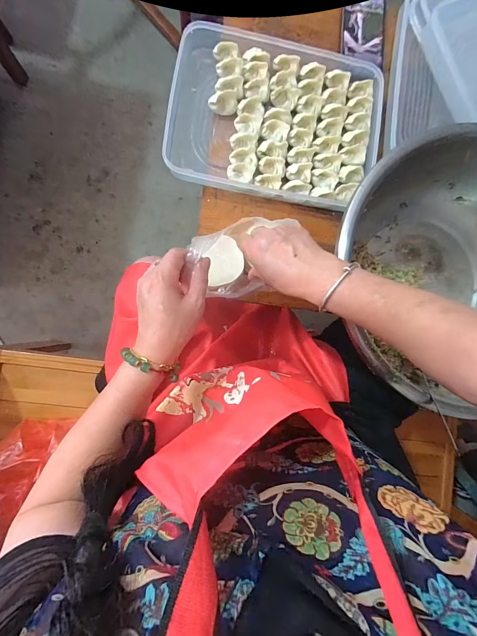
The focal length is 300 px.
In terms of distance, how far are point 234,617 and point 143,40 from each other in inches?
58.79

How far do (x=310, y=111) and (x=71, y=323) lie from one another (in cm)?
88.1

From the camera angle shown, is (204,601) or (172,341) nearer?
(204,601)

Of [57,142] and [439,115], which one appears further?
[57,142]

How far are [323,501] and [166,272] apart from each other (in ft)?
0.792

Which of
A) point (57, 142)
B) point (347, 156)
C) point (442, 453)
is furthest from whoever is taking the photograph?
point (57, 142)

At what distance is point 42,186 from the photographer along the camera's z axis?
95.5 centimetres

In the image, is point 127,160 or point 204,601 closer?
point 204,601

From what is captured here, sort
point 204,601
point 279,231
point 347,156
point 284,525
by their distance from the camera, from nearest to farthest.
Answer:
point 204,601 < point 284,525 < point 279,231 < point 347,156

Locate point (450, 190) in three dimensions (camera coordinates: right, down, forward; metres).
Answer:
(0.360, -0.216, 0.505)

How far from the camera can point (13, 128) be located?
935mm

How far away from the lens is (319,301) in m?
0.319

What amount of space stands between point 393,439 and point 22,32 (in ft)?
5.219

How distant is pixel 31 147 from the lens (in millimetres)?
945

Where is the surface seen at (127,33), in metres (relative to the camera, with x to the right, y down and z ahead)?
(-0.387, -0.988, 1.034)

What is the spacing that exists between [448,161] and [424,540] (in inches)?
19.59

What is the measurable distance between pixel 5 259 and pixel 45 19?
2.777ft

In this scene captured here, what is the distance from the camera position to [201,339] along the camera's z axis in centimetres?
49.5

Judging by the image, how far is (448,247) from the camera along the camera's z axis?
0.536 m

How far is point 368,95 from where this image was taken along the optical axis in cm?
51.2

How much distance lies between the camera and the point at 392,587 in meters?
0.153

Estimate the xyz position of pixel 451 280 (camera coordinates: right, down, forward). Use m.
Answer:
(0.390, -0.069, 0.545)

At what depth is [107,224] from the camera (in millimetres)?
994
